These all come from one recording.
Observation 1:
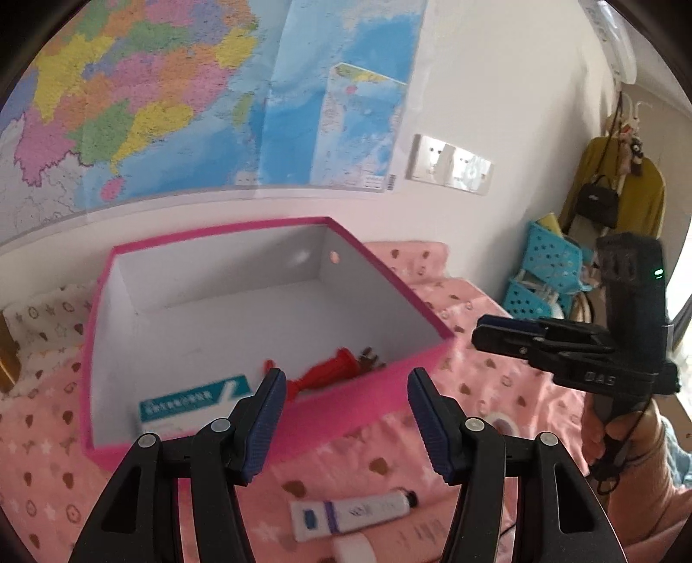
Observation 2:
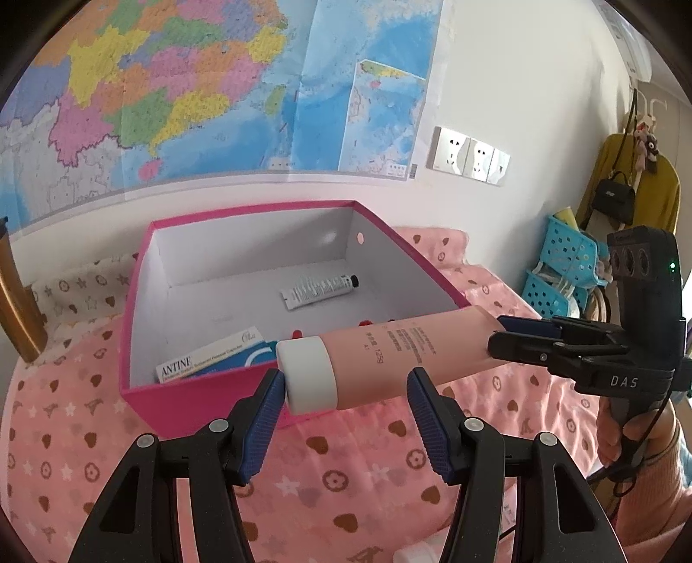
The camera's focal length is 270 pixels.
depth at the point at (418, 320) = 159 mm.
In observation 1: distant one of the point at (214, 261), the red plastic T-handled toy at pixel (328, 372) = The point at (214, 261).
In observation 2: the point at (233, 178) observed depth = 308 mm.
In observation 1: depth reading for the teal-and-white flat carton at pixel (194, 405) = 199 mm.
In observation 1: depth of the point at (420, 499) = 187 mm.
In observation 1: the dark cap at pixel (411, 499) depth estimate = 173 mm.
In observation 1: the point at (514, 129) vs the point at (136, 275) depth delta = 194 mm.
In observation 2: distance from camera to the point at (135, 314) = 166 mm.
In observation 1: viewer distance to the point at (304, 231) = 345 mm.
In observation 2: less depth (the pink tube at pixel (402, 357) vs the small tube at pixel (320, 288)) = The pink tube.
